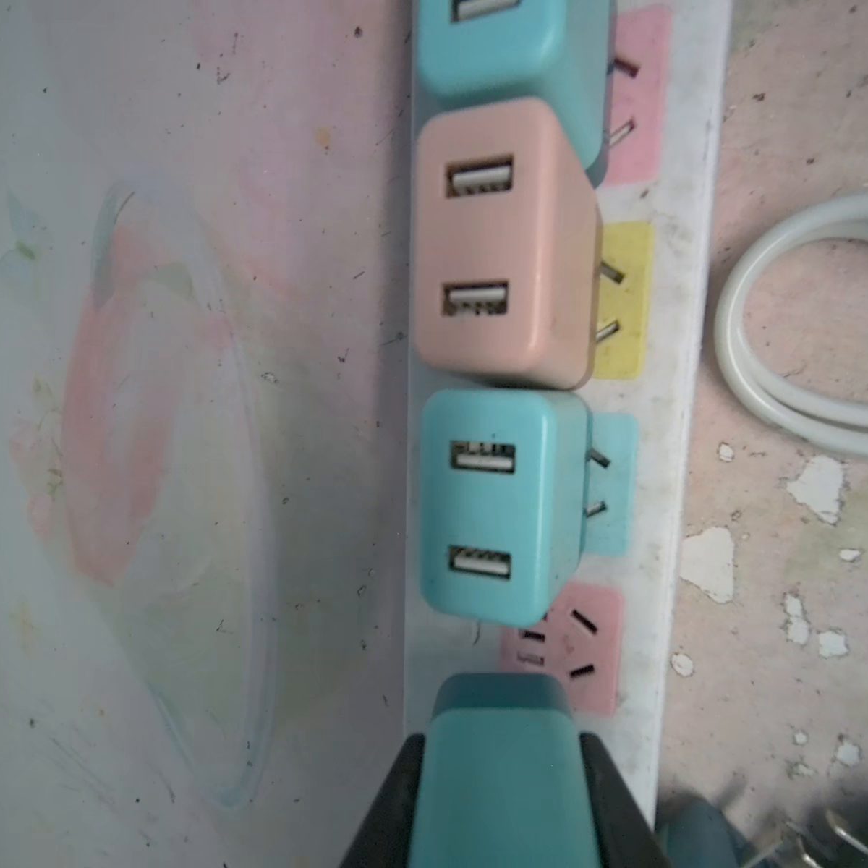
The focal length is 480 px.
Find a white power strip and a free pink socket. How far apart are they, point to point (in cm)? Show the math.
White power strip: pixel (678, 450), depth ≈ 11.8 cm
Free pink socket: pixel (577, 652), depth ≈ 13.3 cm
Offset across the image ≈ 5.5 cm
Depth offset = 13.3 − 11.8 = 1.5 cm
Distance = √(offset across the image² + depth offset²) = √(5.5² + 1.5²) = 5.7 cm
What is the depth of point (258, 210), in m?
0.19
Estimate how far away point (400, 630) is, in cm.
19.2
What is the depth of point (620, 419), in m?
0.12
